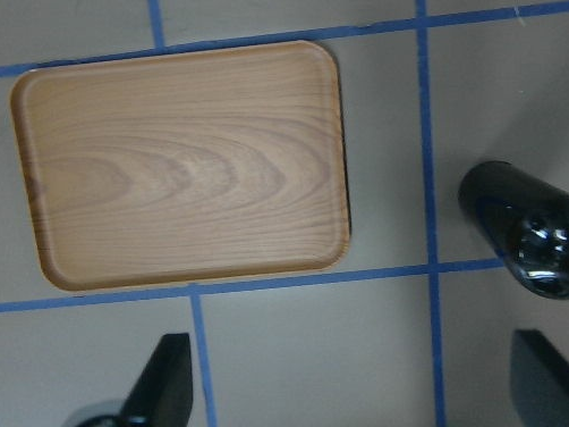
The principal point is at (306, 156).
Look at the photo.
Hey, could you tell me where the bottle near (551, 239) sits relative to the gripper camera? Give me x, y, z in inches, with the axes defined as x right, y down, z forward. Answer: (6.3, 2.1, 13.6)
